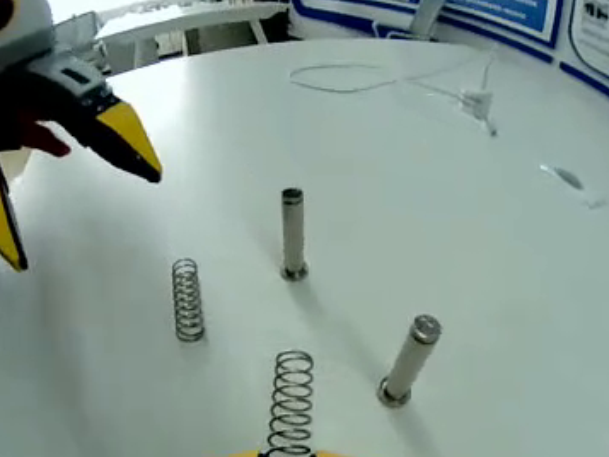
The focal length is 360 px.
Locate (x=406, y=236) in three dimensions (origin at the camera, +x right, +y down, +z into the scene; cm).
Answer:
(7.3, 0.4, 25.1)

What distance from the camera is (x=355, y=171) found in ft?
1.03

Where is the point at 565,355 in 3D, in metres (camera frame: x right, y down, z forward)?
(0.167, 0.072, 0.172)

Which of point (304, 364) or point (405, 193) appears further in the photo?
point (405, 193)

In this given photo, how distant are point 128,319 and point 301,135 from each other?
254mm

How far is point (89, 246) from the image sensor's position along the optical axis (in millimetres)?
240

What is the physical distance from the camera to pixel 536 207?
0.962 feet

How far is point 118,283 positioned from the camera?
0.693 feet

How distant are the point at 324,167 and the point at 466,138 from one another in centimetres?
19.8

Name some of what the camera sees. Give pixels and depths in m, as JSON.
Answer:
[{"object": "standing pin", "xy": [403, 358], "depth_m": 0.133}]

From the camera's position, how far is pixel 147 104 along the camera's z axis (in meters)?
0.47

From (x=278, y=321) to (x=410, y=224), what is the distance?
0.420ft

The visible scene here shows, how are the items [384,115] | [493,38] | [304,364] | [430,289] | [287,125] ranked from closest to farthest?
[304,364]
[430,289]
[287,125]
[384,115]
[493,38]

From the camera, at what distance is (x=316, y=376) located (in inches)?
6.59

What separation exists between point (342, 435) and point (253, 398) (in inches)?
1.83

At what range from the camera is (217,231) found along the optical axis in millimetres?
250

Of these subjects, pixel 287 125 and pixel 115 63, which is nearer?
pixel 287 125

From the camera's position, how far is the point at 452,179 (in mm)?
315
